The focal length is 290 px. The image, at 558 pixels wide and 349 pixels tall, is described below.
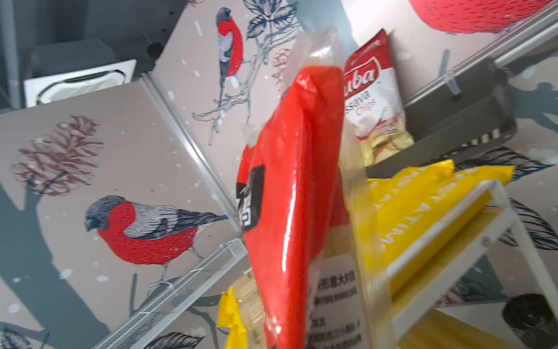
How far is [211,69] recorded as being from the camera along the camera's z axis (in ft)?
2.83

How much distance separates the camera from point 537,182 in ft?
1.62

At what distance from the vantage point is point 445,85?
0.48m

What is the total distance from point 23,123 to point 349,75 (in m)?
0.81

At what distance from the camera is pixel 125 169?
2.901ft

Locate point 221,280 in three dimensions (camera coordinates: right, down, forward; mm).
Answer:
(-178, 317, 924)

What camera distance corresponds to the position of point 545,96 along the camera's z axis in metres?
0.45

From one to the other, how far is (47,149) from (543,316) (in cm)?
105.3

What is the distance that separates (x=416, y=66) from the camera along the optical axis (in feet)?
1.80

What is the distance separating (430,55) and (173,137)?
79.1cm

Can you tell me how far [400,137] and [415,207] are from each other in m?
0.27

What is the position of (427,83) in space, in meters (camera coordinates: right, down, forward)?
(0.278, -0.157, 0.545)

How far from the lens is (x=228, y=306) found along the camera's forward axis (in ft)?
1.20

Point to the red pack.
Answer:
[292, 214]

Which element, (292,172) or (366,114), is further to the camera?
(366,114)

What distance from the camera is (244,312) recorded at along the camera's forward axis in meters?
0.31

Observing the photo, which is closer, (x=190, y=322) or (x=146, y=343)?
(x=146, y=343)

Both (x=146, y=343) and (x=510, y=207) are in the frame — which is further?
(x=146, y=343)
